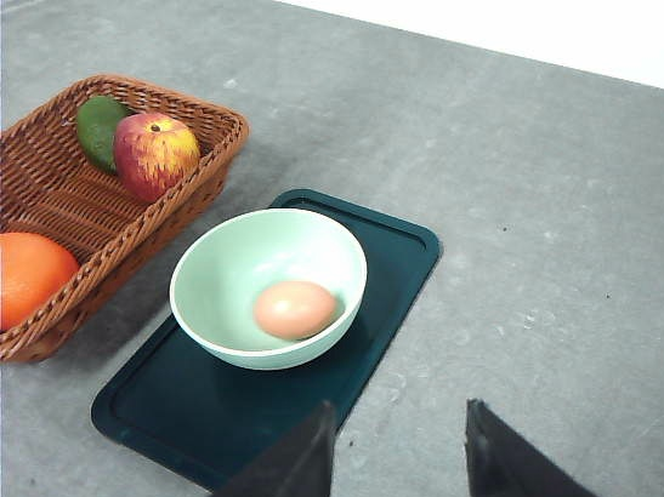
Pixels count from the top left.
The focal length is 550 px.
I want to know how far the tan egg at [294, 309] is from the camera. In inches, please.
Roughly 15.2 in.

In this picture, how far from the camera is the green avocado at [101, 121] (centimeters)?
Roughly 49.3 cm.

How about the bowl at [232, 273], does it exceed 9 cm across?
yep

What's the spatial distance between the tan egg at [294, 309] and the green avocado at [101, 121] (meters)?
0.275 m or so.

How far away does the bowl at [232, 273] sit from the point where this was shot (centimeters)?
Its depth is about 42.4 cm.

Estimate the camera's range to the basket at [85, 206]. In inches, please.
The depth is 20.0 in.

